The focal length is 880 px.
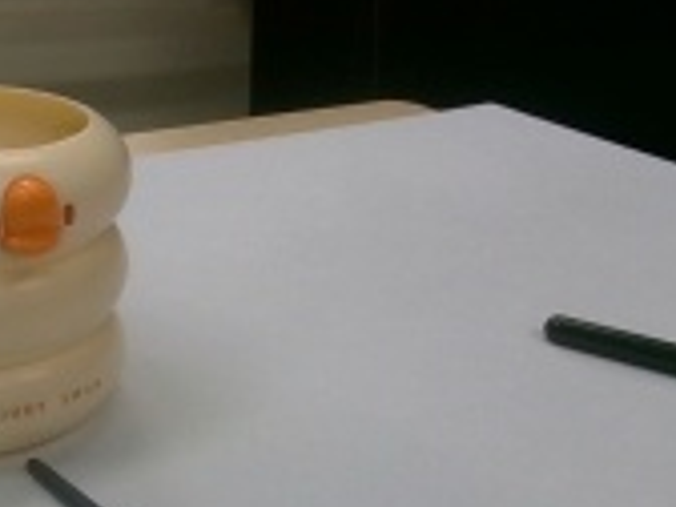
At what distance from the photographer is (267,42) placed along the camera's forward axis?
1.57 meters

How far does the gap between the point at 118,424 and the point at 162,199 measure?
0.710 ft

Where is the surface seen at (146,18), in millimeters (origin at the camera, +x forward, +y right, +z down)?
(1805, -401, -489)

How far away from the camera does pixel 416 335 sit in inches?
14.95

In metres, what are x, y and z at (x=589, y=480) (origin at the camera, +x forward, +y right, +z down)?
(0.302, 0.082, 0.076)

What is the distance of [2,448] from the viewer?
0.26 m

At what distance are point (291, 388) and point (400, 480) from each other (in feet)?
0.20

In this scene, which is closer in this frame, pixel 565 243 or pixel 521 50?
pixel 565 243

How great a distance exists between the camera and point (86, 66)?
174.1cm

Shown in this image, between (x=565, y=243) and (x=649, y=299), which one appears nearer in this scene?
(x=649, y=299)

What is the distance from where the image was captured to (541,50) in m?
1.40

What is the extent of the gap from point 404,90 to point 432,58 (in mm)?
93

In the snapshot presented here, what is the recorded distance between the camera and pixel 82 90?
1750 millimetres

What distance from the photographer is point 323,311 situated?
0.39 metres

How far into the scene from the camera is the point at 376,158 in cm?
60.5

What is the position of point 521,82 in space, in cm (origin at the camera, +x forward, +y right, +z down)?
(144.3, 27.8, -26.5)

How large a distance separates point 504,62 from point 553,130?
77.3cm

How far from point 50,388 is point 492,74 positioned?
131.1 centimetres

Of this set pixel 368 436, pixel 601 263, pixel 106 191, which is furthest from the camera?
pixel 601 263

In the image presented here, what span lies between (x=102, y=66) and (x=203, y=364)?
5.118 ft

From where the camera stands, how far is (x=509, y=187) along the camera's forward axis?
576 mm

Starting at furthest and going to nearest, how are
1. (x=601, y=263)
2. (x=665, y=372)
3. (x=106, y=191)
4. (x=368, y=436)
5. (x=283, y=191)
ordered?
(x=283, y=191)
(x=601, y=263)
(x=665, y=372)
(x=368, y=436)
(x=106, y=191)

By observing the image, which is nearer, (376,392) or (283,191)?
(376,392)
